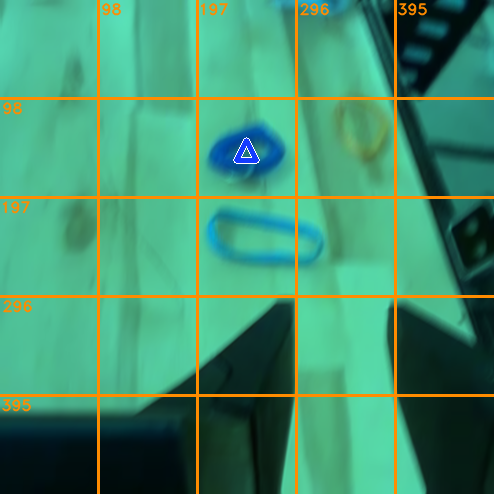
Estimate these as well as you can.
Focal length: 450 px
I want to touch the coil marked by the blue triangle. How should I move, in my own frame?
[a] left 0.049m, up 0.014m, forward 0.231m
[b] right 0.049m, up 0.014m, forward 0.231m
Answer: [a] left 0.049m, up 0.014m, forward 0.231m
